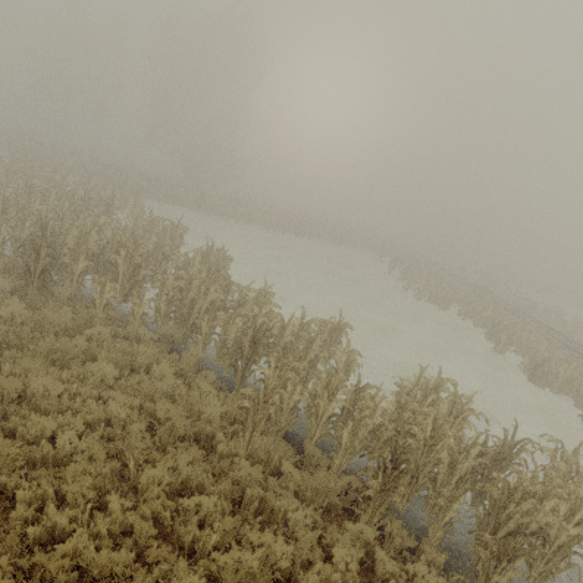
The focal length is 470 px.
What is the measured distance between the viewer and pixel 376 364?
16.5 m

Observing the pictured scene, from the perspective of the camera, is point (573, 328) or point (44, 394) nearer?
point (44, 394)

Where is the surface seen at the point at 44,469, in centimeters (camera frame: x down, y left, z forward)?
(248, 343, 605)

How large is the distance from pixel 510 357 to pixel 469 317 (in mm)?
5327

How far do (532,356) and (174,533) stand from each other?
757 inches

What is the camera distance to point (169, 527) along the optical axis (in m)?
6.03

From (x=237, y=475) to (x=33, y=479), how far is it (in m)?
2.88

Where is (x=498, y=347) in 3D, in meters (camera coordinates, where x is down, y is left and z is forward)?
(2.89, -10.13, 24.26)

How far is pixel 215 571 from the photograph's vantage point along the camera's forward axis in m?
5.47

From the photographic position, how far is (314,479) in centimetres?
744

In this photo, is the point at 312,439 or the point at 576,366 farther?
the point at 576,366

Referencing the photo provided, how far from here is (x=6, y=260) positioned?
12595mm

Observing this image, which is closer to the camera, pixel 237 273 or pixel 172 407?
pixel 172 407

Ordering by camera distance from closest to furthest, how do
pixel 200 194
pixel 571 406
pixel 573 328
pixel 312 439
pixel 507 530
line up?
pixel 507 530, pixel 312 439, pixel 571 406, pixel 573 328, pixel 200 194

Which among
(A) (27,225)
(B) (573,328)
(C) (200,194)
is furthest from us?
(C) (200,194)

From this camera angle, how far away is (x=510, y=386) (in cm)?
1950

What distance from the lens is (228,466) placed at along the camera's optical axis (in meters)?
7.27

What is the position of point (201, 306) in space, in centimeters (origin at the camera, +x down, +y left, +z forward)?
(45, 252, 1286)

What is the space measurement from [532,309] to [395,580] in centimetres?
3497

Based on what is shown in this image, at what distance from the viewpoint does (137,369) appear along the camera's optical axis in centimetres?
991
